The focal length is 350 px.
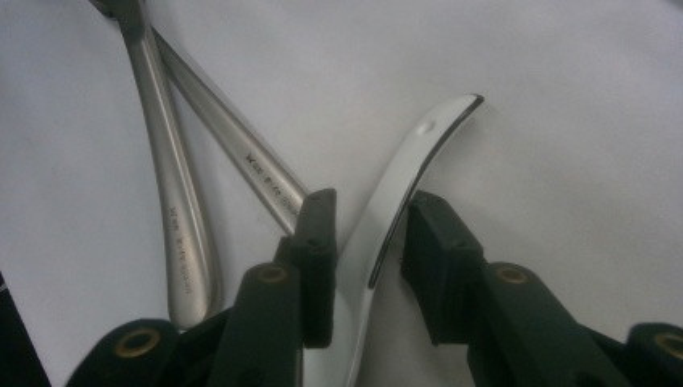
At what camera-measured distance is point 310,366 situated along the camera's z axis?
87 mm

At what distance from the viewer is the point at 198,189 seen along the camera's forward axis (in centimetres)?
12.7

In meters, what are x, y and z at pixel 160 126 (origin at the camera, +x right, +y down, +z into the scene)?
(-0.068, -0.025, 0.130)

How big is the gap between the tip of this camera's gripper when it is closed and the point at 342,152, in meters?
0.03

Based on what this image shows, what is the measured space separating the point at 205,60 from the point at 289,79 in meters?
0.04

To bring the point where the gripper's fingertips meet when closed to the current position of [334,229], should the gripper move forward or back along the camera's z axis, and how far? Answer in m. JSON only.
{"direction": "back", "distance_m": 0.034}

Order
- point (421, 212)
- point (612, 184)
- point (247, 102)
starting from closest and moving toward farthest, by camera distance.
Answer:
point (421, 212) → point (612, 184) → point (247, 102)

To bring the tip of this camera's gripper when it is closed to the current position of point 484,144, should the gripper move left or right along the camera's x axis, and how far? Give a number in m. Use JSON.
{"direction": "right", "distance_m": 0.038}

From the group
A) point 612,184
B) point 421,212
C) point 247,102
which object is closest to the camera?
point 421,212

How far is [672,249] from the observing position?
100 millimetres

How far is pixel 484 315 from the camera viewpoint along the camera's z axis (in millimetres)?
63

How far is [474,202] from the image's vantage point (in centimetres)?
11.1

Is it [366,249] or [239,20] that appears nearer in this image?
[366,249]

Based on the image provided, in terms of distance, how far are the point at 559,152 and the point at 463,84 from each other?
38 mm

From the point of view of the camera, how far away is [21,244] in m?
0.13

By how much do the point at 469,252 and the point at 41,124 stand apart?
17.3cm

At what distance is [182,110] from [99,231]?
0.179 feet

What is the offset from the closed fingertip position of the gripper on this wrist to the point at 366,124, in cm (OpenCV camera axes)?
(0.0, -3.1, 1.1)

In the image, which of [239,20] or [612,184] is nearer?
[612,184]

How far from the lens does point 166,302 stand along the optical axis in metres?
0.12

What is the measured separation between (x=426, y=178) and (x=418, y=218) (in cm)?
3.4

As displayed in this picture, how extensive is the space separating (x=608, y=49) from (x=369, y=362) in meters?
0.13

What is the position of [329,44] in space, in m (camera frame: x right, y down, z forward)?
(-0.004, -0.057, 0.134)

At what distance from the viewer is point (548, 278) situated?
0.10m

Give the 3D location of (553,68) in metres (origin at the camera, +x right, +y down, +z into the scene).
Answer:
(0.072, -0.043, 0.118)

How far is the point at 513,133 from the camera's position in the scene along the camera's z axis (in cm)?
11.5

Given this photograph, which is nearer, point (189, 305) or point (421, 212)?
point (421, 212)
